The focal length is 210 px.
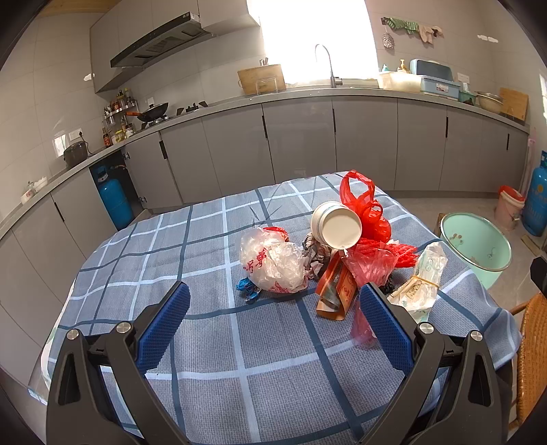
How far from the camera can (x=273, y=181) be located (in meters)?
1.45

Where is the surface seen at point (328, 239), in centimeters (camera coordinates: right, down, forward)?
(6.7, 1.7, 25.4)

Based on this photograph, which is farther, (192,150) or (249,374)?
(192,150)

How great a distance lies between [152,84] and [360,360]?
2513mm

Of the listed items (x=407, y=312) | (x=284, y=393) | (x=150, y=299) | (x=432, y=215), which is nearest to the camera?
(x=407, y=312)

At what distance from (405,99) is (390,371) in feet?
4.55

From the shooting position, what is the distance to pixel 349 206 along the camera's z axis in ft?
0.91

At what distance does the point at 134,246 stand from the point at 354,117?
50.29 inches

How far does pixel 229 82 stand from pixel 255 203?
1.57 m

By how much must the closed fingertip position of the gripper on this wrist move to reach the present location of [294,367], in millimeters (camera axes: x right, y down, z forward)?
(25, 140, 86)

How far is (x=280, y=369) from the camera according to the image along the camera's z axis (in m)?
0.22

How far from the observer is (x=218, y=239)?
464 millimetres

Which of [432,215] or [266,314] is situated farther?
[432,215]

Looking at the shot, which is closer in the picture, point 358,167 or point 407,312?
point 407,312

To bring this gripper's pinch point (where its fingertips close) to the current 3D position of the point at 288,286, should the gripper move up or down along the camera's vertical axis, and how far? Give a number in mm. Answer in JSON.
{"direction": "down", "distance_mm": 50}

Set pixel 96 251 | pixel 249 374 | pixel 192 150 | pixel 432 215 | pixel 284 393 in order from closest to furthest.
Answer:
1. pixel 284 393
2. pixel 249 374
3. pixel 96 251
4. pixel 432 215
5. pixel 192 150

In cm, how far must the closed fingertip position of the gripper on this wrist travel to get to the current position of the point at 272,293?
20.4

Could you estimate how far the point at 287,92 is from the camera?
107.0 cm

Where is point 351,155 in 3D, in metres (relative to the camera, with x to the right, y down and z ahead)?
(0.501, -0.446, 1.242)

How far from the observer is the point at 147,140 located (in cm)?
135.5

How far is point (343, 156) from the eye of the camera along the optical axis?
126.0cm

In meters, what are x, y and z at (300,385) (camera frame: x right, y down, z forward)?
(0.031, 0.189, 0.195)

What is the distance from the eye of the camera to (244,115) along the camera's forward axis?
1.20 m

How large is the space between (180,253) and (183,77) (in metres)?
1.93

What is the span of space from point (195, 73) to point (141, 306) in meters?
2.00

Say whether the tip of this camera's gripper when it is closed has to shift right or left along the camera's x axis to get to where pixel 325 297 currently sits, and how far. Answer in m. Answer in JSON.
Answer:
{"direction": "right", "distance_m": 0.067}

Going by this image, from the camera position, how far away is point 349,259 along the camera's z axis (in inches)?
9.86
